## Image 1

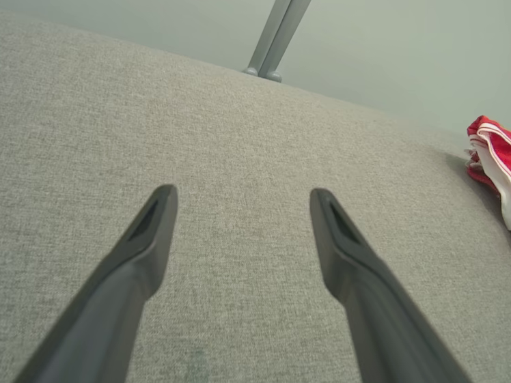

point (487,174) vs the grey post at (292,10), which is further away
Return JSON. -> {"estimate": "grey post at (292,10)"}
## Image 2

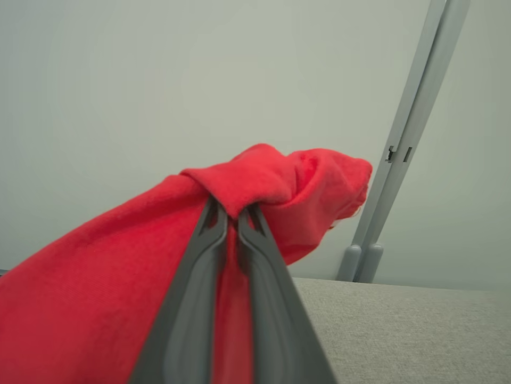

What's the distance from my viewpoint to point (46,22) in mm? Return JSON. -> {"estimate_mm": 323}
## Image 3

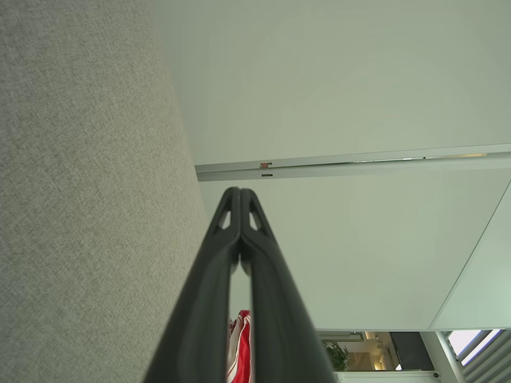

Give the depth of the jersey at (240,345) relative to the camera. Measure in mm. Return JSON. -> {"estimate_mm": 497}
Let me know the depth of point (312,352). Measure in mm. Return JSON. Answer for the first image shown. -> {"estimate_mm": 180}
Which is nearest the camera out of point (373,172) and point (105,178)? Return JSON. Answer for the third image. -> {"estimate": "point (105,178)"}
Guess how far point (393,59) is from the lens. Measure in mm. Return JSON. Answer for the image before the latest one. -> {"estimate_mm": 455}
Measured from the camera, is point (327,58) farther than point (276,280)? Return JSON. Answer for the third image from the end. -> {"estimate": true}
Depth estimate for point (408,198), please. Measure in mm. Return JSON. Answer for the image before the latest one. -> {"estimate_mm": 579}
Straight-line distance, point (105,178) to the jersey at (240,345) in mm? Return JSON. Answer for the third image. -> {"estimate_mm": 441}
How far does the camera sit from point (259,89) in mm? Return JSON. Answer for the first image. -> {"estimate_mm": 352}
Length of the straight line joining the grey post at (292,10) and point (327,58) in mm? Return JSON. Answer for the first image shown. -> {"estimate_mm": 144}
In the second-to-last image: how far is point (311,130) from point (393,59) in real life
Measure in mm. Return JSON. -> {"estimate_mm": 173}
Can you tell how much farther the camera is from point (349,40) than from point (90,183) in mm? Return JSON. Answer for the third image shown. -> {"estimate_mm": 362}
